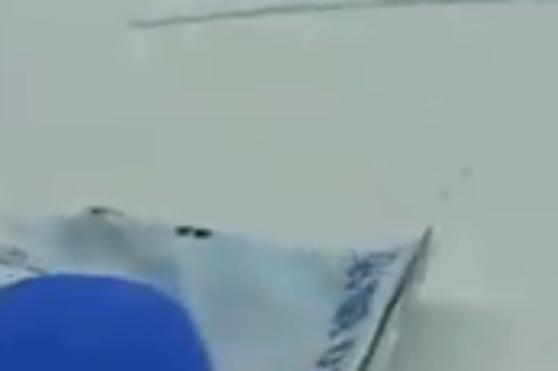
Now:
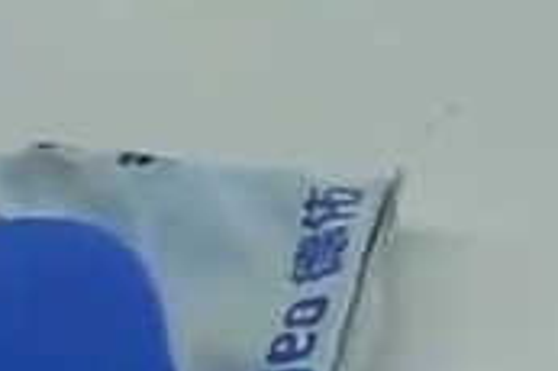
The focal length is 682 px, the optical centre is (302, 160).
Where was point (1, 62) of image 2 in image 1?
[27, 107]
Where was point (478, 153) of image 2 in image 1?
[492, 218]
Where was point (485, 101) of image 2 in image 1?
[498, 169]
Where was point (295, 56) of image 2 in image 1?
[318, 118]
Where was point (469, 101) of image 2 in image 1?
[483, 168]
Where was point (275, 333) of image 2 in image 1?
out of view
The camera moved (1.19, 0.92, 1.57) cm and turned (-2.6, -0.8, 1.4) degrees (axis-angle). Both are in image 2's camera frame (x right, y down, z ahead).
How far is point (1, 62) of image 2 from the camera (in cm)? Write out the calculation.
In image 1: (27, 107)
Lens distortion: too large to triangulate
Depth ≈ 30.7 cm
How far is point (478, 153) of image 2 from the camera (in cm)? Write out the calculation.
In image 1: (492, 218)
Lens distortion: too large to triangulate
Depth ≈ 18.8 cm
